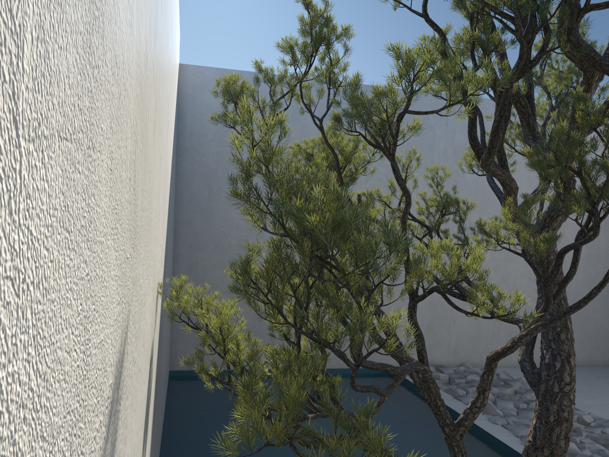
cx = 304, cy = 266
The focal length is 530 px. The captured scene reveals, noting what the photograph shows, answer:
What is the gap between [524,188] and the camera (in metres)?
5.49

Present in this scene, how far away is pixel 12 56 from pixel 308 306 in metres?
0.84

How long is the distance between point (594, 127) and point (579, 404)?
3266 mm

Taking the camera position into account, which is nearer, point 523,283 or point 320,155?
point 320,155

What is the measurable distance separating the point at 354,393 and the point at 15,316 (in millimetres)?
4353

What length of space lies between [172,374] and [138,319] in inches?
146

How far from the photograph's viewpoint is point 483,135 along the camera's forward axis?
8.77 feet

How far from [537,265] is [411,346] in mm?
1434

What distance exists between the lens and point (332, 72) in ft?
6.42

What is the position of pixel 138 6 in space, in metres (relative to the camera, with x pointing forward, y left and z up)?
(1.03, 0.33, 0.51)

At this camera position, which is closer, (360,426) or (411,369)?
(360,426)

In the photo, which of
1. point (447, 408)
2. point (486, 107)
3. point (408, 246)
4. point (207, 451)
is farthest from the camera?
point (486, 107)

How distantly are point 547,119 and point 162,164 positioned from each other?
1.97m

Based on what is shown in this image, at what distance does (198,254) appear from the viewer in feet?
15.7

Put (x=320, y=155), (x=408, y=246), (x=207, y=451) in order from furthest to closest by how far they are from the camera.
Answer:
1. (x=207, y=451)
2. (x=320, y=155)
3. (x=408, y=246)

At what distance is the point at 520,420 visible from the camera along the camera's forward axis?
147 inches

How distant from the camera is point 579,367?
18.6 ft

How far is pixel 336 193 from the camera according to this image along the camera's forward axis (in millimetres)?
964

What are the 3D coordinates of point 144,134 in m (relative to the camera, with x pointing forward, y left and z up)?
(1.28, 0.39, 0.32)

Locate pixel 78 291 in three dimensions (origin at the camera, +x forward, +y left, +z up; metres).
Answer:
(0.54, 0.23, -0.03)

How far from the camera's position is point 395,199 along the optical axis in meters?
5.18

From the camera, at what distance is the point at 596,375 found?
17.5 feet

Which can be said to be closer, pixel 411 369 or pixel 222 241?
pixel 411 369
